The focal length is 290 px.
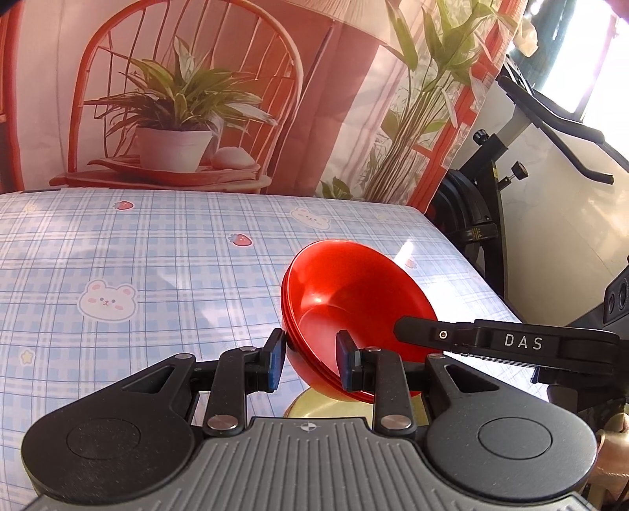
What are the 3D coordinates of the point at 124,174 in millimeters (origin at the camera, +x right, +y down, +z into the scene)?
(-344, -171, 453)

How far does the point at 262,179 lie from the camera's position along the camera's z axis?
604mm

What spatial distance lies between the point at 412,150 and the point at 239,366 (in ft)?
2.363

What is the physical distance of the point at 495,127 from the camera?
0.904 meters

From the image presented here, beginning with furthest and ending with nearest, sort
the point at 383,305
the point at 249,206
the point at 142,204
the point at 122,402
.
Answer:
the point at 249,206
the point at 142,204
the point at 383,305
the point at 122,402

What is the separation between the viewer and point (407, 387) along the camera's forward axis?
0.074 metres

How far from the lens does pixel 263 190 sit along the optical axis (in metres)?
0.625

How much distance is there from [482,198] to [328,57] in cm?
62.5

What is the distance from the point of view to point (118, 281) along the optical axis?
26.9 cm

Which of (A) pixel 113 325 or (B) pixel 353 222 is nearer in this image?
(A) pixel 113 325

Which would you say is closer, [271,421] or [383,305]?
[271,421]

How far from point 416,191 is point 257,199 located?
49.7cm

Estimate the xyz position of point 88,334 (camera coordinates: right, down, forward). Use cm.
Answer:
(-20.8, 6.4, 21.5)

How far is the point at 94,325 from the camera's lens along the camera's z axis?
0.737 ft

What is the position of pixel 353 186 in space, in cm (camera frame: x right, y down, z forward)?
(11.0, -19.6, 70.3)

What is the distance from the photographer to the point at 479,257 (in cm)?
81.6

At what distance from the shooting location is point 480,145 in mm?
755

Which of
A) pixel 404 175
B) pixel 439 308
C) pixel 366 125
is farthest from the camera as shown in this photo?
pixel 404 175

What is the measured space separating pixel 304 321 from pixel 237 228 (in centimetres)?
24.7

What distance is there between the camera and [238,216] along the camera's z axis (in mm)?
420

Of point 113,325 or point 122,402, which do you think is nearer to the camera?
point 122,402

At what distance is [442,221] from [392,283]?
80.5 centimetres

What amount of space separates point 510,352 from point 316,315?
0.125m
